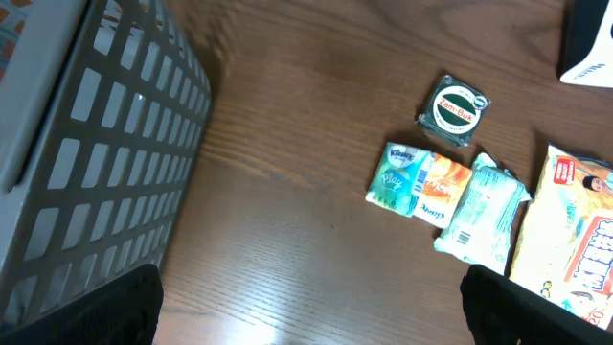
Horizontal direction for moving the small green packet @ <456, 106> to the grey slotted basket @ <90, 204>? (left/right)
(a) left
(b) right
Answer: a
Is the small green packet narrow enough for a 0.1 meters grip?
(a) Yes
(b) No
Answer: a
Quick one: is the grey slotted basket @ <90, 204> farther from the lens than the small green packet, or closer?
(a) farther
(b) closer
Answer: b
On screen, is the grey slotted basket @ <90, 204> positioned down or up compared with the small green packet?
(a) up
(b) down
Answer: b
